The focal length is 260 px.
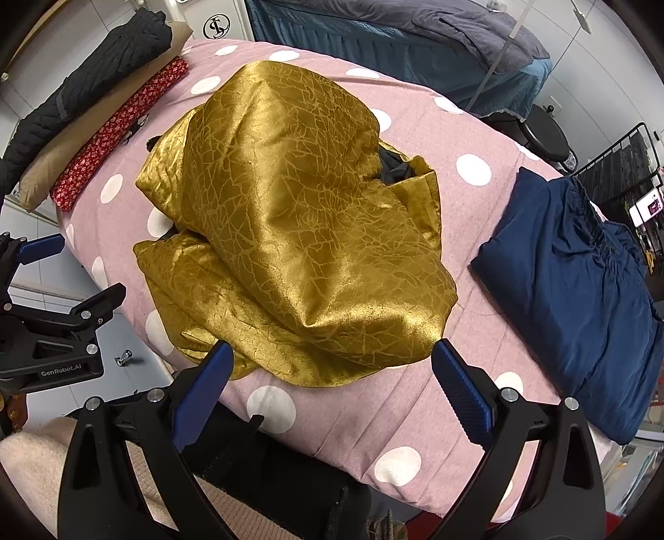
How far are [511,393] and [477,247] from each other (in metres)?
0.33

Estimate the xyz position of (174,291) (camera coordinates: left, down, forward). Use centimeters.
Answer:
(17.5, 2.6, 24.4)

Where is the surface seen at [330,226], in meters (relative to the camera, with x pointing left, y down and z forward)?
(0.001, -0.028, 0.171)

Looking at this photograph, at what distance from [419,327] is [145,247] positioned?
1.162ft

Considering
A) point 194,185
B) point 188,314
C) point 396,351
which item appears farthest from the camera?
point 188,314

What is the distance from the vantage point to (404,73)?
0.77 meters

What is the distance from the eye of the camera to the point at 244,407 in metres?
0.30

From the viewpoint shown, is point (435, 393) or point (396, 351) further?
point (435, 393)

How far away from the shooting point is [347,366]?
0.720 ft

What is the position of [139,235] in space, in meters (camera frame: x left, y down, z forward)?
(0.337, -0.058, 0.349)

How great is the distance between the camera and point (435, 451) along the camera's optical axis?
271 mm

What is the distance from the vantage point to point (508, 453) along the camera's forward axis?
4.2 centimetres

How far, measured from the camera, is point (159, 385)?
2.495 feet

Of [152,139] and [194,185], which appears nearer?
[194,185]

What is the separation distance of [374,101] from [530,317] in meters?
0.46

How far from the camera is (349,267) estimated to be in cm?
16.0

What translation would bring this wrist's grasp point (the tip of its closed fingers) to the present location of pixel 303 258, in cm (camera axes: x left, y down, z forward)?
(1.7, -4.2, 1.6)

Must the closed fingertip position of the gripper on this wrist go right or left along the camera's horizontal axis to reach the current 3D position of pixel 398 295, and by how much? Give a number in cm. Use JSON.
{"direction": "right", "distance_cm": 3.6}

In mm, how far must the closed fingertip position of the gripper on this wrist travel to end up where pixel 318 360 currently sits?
115

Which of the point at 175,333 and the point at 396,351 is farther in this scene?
the point at 175,333

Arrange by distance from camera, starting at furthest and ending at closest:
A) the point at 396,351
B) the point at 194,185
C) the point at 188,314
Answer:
the point at 188,314
the point at 194,185
the point at 396,351

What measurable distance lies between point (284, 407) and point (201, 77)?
72.1 cm

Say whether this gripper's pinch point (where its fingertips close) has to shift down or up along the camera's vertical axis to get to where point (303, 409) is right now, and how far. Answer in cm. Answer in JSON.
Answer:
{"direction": "down", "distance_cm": 14.8}

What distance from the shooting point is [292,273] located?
14.0 centimetres

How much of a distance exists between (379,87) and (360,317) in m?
0.50

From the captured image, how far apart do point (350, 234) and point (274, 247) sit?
66 mm

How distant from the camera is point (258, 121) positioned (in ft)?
0.48
